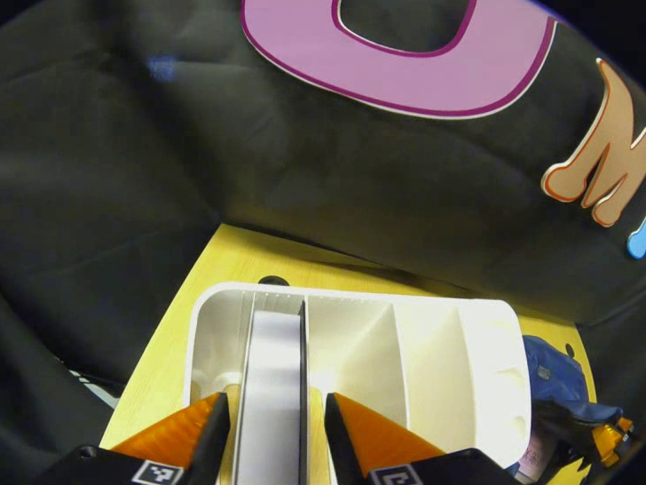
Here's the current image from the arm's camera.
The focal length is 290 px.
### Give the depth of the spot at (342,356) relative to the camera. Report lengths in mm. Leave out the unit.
307

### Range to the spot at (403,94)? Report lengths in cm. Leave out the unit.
23.5

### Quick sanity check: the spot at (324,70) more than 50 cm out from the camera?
no

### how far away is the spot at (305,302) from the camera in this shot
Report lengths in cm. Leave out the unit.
22.2

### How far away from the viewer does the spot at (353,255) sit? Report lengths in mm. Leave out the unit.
465

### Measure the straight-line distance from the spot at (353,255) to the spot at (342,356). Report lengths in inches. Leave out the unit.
8.0

